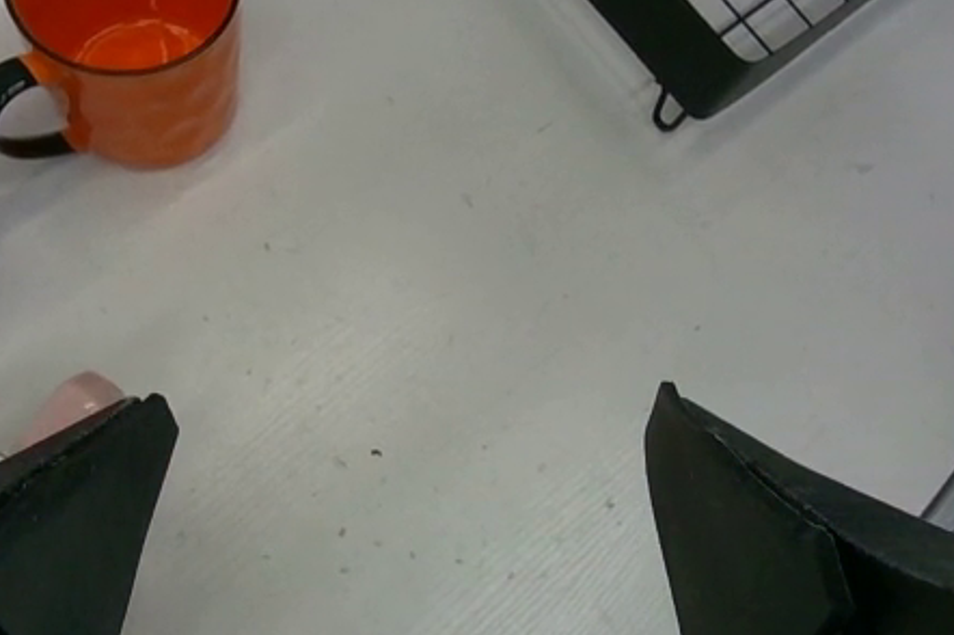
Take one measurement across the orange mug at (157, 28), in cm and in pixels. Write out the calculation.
Actual span ≈ 8.1 cm
Edges: (14, 18), (235, 34)
Apparent span = sqrt((235 - 14)^2 + (34 - 18)^2) = 222 px
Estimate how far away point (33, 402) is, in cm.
34.8
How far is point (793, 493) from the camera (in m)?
0.096
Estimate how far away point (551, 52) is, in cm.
45.5
